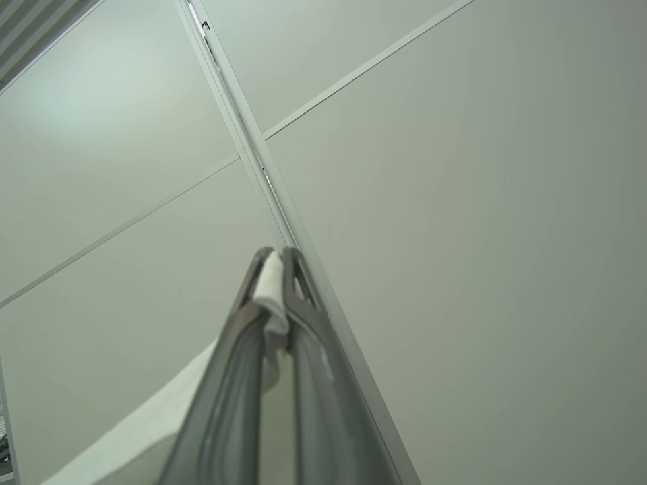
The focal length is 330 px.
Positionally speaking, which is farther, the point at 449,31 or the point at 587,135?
the point at 449,31

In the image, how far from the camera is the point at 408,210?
69.9cm

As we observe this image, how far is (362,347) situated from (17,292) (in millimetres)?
1108

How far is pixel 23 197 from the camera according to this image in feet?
3.314

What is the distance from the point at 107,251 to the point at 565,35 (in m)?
1.189

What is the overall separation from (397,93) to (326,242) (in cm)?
35.9

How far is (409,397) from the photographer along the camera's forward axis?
25.40 inches

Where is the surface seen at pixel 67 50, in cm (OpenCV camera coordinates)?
(-70.3, -53.5, 80.8)

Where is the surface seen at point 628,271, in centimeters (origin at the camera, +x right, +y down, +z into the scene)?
(50.2, 4.7, 58.5)

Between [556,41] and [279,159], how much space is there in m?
0.601

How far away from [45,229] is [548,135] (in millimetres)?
1358

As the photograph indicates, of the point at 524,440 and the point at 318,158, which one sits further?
the point at 318,158

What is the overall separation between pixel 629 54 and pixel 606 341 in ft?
1.686

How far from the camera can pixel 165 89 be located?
835 millimetres

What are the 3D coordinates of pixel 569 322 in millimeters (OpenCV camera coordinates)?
(413, 135, 598)

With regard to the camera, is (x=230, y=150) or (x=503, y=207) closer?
(x=503, y=207)

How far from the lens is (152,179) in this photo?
864mm

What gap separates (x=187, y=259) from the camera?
0.817 meters

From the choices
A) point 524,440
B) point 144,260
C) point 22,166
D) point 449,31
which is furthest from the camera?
point 22,166

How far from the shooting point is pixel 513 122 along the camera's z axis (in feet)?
2.189

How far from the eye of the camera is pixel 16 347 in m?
0.918

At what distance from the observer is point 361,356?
26.54 inches

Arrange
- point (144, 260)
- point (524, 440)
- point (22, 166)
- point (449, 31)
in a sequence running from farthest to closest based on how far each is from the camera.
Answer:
point (22, 166) → point (144, 260) → point (449, 31) → point (524, 440)
